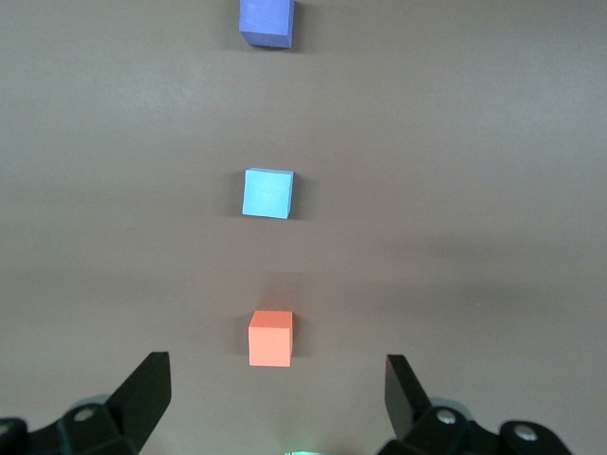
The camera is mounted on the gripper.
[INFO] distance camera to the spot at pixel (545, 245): 22 inches
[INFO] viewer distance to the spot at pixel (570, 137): 20 inches
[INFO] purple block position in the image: (266, 21)
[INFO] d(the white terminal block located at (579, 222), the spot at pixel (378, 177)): no white terminal block in view
